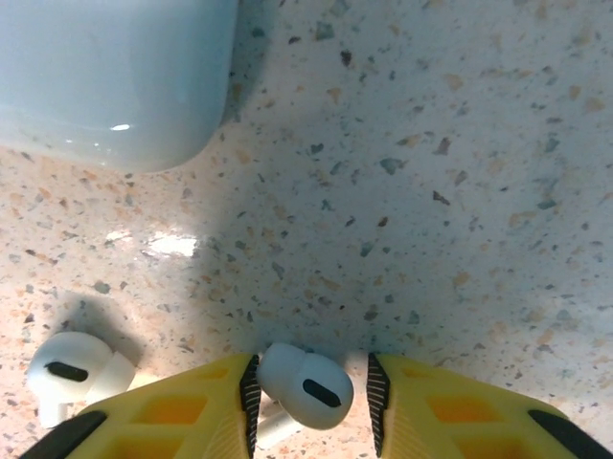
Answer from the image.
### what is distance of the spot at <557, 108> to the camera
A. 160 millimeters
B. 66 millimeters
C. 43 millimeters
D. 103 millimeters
B

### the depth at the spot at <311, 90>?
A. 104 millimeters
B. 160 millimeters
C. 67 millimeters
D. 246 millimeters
C

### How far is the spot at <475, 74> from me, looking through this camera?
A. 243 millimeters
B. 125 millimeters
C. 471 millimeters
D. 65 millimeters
D

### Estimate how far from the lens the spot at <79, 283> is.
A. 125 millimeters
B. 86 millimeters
B

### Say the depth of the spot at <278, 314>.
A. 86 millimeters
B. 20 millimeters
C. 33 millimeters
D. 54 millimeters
A

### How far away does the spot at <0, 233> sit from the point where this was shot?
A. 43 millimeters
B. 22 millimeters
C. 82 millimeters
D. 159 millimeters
C

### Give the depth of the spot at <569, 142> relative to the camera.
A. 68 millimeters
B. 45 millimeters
A

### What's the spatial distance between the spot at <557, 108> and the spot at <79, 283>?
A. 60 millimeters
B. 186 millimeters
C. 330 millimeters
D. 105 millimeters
D

